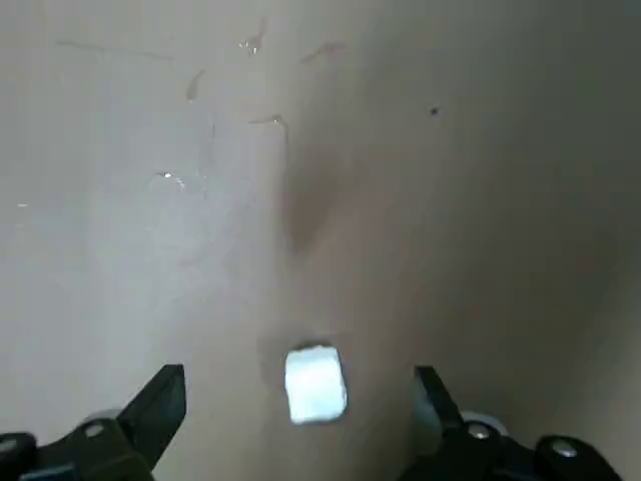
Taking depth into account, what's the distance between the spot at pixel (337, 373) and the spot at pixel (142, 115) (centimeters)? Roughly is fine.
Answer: roughly 18 centimetres
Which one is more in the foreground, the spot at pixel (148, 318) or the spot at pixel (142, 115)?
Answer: It looks like the spot at pixel (142, 115) is nearer.
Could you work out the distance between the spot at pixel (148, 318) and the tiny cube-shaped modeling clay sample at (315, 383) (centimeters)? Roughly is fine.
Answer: About 11 centimetres apart.
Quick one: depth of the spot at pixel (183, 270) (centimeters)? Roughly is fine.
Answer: Around 24 centimetres.
